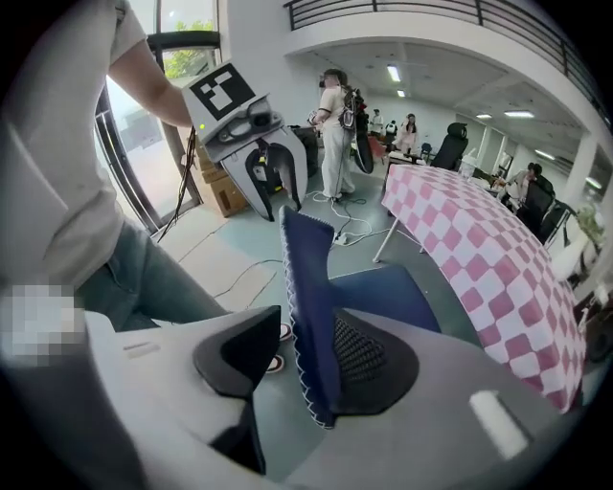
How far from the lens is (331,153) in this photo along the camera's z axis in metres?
1.59

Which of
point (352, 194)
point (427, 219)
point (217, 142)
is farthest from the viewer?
point (352, 194)

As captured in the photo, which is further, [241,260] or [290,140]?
[241,260]

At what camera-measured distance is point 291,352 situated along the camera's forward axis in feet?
2.29

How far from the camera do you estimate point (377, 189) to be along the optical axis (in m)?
2.17

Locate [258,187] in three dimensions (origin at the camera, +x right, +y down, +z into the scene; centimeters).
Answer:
(-5.8, -6.5, 16.9)

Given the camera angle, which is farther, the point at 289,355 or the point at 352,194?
the point at 352,194

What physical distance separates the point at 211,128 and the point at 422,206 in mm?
735

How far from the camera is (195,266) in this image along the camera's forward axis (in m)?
1.14

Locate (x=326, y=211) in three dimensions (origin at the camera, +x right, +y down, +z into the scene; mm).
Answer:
(251, -337, 1702)

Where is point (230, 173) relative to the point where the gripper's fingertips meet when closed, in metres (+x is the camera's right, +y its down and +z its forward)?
(-0.084, -0.133, 0.050)

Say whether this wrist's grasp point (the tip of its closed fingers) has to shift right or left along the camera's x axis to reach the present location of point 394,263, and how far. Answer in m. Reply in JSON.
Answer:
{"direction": "right", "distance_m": 0.747}

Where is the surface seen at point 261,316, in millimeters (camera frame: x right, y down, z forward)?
(-27, 47, 79)

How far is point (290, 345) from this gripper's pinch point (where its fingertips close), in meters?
0.84

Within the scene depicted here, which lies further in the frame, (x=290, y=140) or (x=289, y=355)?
(x=289, y=355)

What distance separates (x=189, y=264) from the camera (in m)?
1.15

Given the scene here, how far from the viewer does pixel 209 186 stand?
1.42 m

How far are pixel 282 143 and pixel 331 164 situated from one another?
1.75 meters

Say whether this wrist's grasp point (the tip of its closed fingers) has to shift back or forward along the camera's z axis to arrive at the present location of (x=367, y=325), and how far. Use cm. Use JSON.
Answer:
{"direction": "back", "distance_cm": 4.2}

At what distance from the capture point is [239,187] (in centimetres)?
16.2

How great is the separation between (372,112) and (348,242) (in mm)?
5576

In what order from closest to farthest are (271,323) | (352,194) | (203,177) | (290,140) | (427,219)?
(271,323)
(290,140)
(427,219)
(203,177)
(352,194)

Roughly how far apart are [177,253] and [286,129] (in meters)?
1.77

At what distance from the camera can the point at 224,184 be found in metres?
1.51

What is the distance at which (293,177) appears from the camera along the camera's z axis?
0.18 meters

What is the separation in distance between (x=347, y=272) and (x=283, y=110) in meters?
3.27

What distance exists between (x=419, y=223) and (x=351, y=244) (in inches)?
28.89
